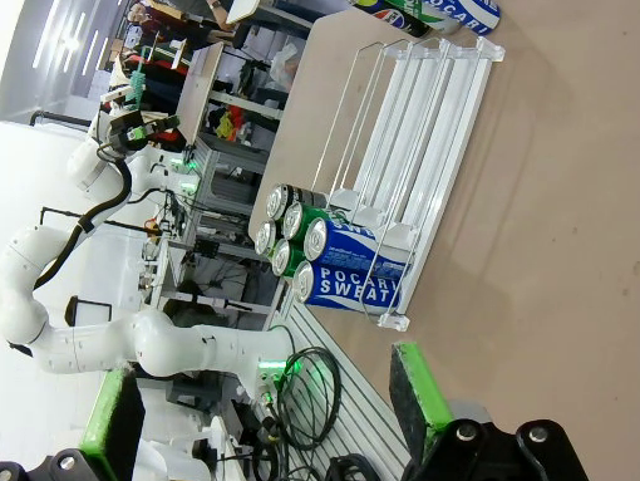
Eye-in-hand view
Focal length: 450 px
Q1. Estimate the distance from the camera to the spot at (90,224). Report lengths in inches. A rough figure will do.
A1. Approximately 38 inches.

Q2. How far into the scene is the spot at (237,220), counting from the camera (inches)? A rough figure will do.
A2. It's 122 inches away.

Q3. Give me the range from the camera to the spot at (239,285). Report lengths in inches. A rough figure will do.
A3. Somewhere near 137 inches.

Q4. Determine whether the spot at (575,372) is positioned at a distance of less than 6 inches from the camera.
A4. nope

Q5. How far back from the lens is the spot at (428,399) (inches)? A rough figure will do.
A5. It's about 4 inches away.

